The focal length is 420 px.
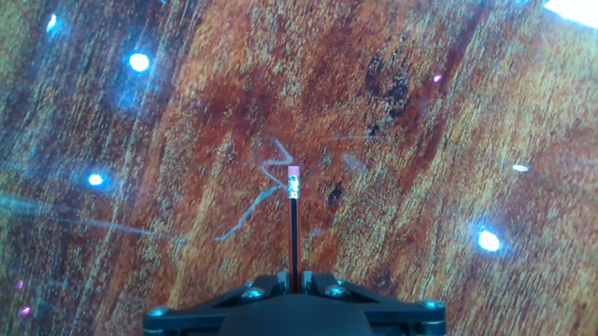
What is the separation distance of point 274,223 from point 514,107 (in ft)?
0.624

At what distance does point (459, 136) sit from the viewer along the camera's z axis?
0.302m

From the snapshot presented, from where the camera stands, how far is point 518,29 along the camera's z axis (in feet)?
0.968

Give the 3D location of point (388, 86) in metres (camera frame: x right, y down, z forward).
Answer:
(0.062, -0.056, 0.304)

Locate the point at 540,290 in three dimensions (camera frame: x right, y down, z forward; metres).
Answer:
(0.170, 0.090, 0.302)

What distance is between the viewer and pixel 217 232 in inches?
12.49

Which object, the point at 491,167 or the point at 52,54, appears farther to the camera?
the point at 52,54

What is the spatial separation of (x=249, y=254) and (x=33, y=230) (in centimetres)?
16.9

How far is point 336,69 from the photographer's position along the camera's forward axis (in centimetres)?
30.6

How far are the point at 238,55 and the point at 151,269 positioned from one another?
6.85 inches

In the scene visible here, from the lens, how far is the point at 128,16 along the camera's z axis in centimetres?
31.7

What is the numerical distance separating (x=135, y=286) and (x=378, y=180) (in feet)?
0.662

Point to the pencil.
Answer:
(291,229)

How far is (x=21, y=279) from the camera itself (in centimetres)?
33.0

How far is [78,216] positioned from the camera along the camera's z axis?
1.062ft

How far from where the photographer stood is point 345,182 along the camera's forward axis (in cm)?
30.9

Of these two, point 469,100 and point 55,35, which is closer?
point 469,100
